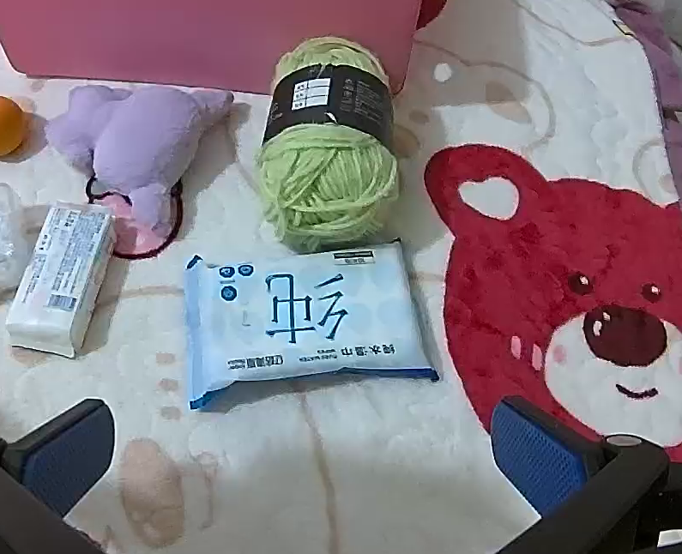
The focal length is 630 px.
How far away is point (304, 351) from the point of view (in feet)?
0.900

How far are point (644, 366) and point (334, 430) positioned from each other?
177 millimetres

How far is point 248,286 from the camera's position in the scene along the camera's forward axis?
11.30 inches

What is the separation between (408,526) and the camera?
28.5cm

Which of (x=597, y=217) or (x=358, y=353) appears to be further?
(x=597, y=217)

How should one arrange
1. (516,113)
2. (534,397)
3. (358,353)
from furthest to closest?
(516,113) > (534,397) > (358,353)

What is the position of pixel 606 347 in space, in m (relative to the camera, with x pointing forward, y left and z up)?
(0.335, -0.148, -0.039)

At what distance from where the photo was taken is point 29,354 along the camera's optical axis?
1.026 ft

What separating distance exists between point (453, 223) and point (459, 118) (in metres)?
0.085

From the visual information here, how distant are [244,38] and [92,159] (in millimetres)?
119

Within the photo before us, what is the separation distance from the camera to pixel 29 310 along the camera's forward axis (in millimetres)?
304

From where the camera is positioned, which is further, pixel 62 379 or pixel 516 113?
pixel 516 113

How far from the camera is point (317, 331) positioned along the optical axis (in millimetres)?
280

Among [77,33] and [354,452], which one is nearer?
[354,452]

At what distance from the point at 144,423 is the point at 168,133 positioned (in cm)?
16.4

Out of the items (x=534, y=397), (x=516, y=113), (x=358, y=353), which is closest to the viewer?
(x=358, y=353)

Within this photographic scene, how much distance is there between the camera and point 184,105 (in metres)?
0.363

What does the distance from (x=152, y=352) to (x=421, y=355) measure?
13.8 cm

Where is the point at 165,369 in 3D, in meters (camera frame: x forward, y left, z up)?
(0.315, 0.089, -0.047)

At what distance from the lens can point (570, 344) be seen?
13.25 inches

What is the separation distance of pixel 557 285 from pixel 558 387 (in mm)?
61

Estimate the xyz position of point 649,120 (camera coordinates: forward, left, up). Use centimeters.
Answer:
(41.6, -22.5, 11.2)

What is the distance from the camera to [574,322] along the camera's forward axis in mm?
342
